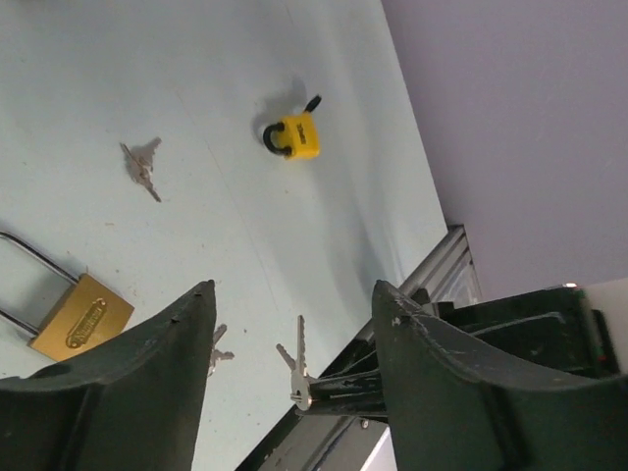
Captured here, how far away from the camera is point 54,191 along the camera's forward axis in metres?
0.283

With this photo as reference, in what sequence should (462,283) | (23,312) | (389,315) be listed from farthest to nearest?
(462,283), (23,312), (389,315)

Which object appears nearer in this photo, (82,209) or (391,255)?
(82,209)

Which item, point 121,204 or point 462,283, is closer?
point 121,204

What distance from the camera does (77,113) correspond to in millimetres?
300

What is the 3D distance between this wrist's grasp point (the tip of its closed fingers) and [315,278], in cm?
33.5

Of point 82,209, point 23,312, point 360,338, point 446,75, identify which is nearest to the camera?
point 23,312

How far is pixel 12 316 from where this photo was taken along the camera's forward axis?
0.838 feet

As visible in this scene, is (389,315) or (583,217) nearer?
(389,315)

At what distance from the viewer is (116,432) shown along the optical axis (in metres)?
0.065

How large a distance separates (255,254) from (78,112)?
0.647ft

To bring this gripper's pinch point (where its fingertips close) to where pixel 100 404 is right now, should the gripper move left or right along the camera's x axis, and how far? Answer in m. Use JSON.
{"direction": "left", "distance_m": 0.024}

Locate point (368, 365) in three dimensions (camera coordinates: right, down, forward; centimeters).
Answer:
(3.0, 7.1, 23.2)

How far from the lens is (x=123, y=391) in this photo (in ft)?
0.223

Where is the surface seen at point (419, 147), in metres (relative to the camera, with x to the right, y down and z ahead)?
(0.176, -0.147, 0.714)

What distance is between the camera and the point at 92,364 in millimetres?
75

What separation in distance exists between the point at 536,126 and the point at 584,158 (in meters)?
0.085

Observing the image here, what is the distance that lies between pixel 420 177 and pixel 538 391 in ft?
2.258

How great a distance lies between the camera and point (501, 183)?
0.734m

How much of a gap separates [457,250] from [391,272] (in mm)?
224

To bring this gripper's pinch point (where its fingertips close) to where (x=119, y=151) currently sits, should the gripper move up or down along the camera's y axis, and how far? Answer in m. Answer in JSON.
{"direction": "up", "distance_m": 0.085}

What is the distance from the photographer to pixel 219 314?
1.242 feet

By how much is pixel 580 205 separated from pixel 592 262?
101 millimetres

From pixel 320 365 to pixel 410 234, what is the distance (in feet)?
0.910

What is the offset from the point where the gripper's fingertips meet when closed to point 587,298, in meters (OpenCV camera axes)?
(0.120, 0.007, 0.028)

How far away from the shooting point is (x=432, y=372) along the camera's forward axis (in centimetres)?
8.2

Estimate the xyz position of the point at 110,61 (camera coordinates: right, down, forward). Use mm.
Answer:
(-159, -136, 323)
